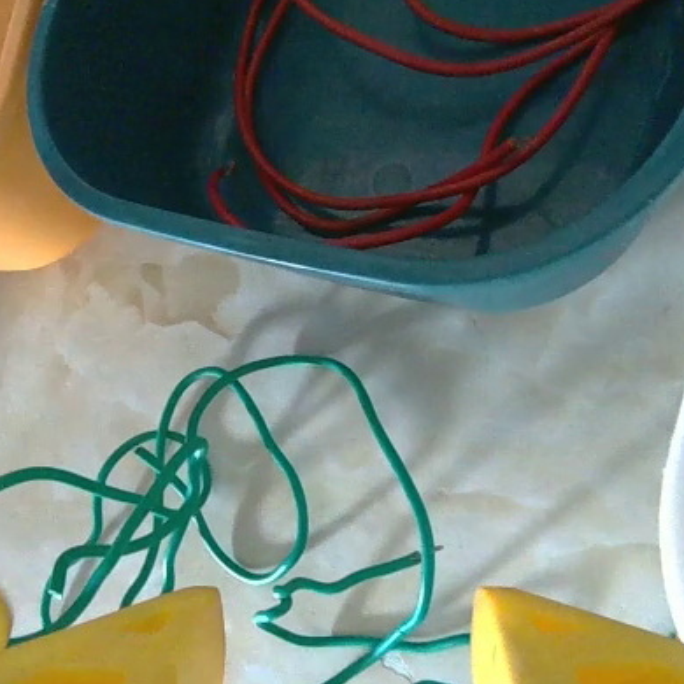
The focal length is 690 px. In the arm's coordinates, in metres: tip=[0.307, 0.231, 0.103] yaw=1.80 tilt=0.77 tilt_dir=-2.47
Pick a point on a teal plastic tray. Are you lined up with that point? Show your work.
Teal plastic tray: pixel (142, 20)
Going straight down, the gripper lands at: (485, 575)
Offset right in the picture ≈ -0.081 m
Offset up in the picture ≈ 0.155 m
Picture right, in the arm's axes = (cos(yaw), sin(yaw)) = (cos(1.80), sin(1.80)) = (-0.227, 0.974)
Picture up, in the arm's axes = (-sin(yaw), cos(yaw)) = (-0.974, -0.227)
Move = offset right × picture right + offset up × picture up = -0.081 × (-0.227, 0.974) + 0.155 × (-0.974, -0.227) = (-0.133, -0.114) m
Goal = tip + move = (0.307, 0.231) + (-0.133, -0.114) = (0.174, 0.117) m
Length of the move = √((-0.133)² + (-0.114)²) = 0.175 m
Lined up (within 0.02 m)? 0.175 ≥ 0.02, so no
